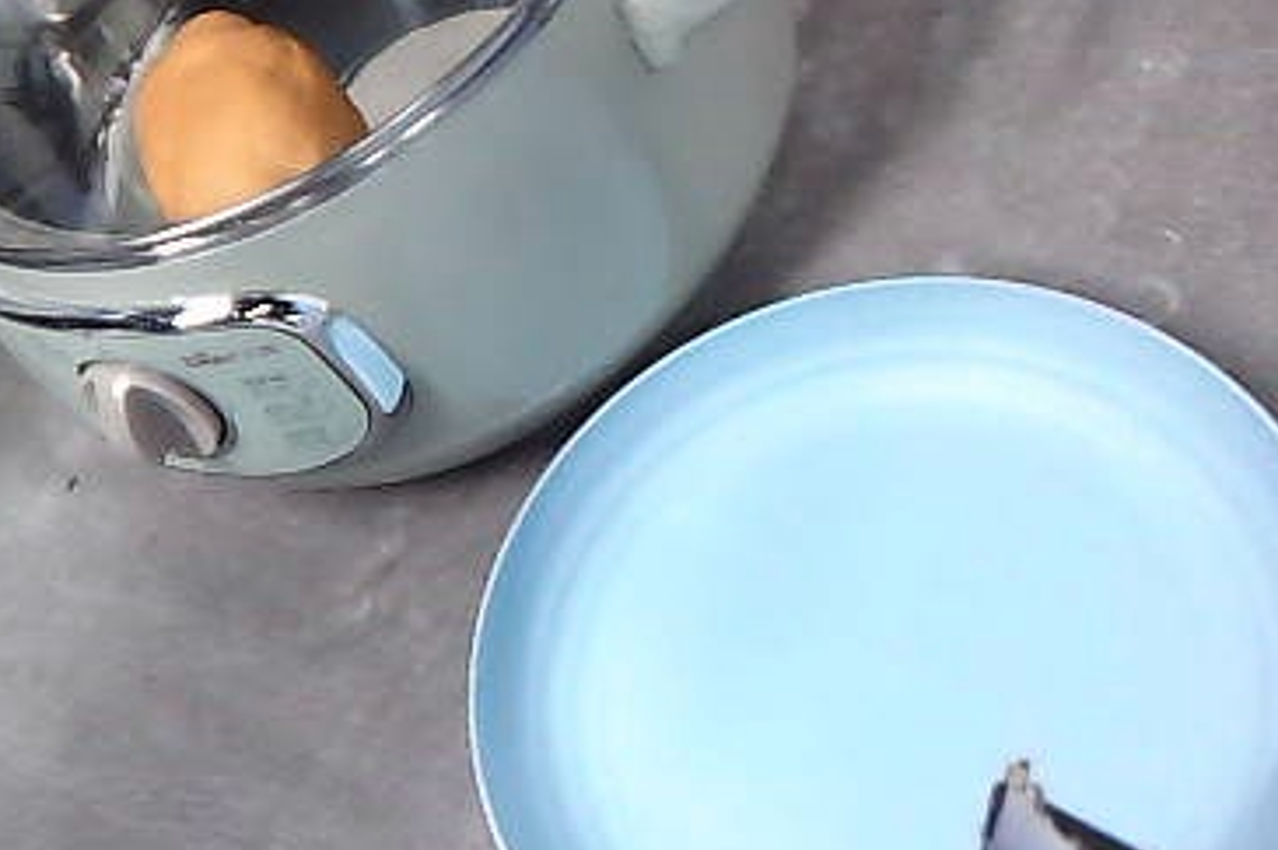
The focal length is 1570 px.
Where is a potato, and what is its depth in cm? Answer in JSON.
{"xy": [243, 106], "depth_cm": 41.3}
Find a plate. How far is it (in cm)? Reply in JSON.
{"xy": [922, 680], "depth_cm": 38.2}
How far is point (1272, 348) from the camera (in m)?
0.387
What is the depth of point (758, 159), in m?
0.430
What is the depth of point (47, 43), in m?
0.491
